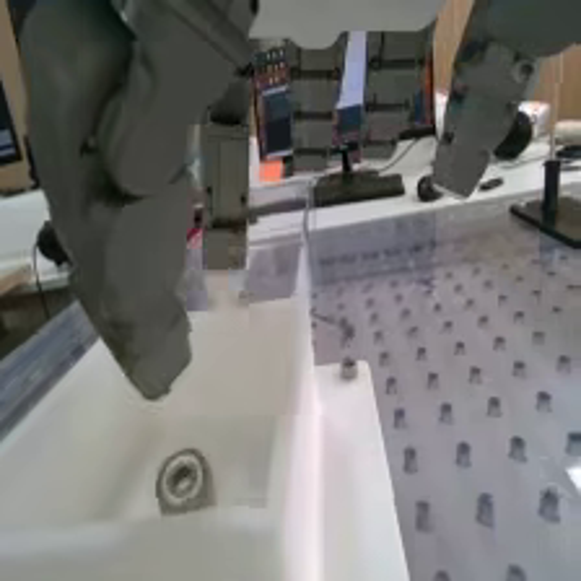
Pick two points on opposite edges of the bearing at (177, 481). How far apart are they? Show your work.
True size ≈ 2.5 cm
Edges: (156, 481), (211, 481)
Size in pixels = 211 - 156 = 55 px
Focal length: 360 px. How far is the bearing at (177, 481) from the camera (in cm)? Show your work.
Distance = focal length × true size / size in pixels = 360 × 2.5 / 55 = 16.4 cm
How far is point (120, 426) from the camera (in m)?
0.180
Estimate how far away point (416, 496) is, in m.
0.151
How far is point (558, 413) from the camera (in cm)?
17.3
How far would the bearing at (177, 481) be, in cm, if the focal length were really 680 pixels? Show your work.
Distance = focal length × true size / size in pixels = 680 × 2.5 / 55 = 30.9 cm
